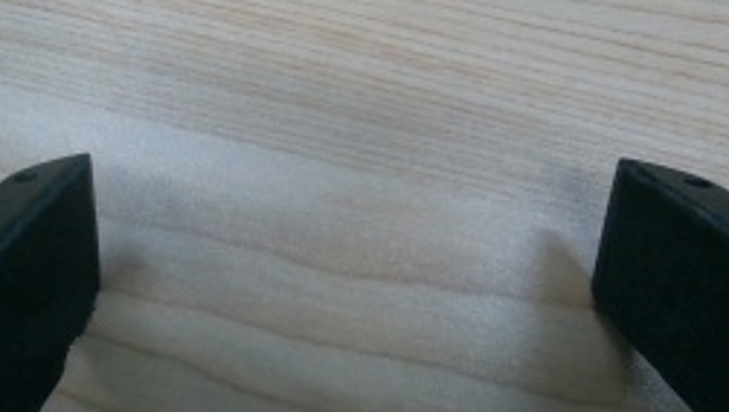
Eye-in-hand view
the spot at (335, 294) z-depth: 103 millimeters
the spot at (13, 91) range from camera: 110 millimeters
the spot at (114, 201) to the spot at (178, 253) straight line: 15 millimeters
the spot at (335, 294) / the spot at (4, 108) distance: 69 millimeters
the spot at (721, 343) distance from lens: 75 millimeters
camera-to-spot at (178, 253) distance: 102 millimeters
distance from the spot at (721, 343) to the spot at (13, 91): 116 millimeters
the spot at (4, 108) camera depth: 108 millimeters
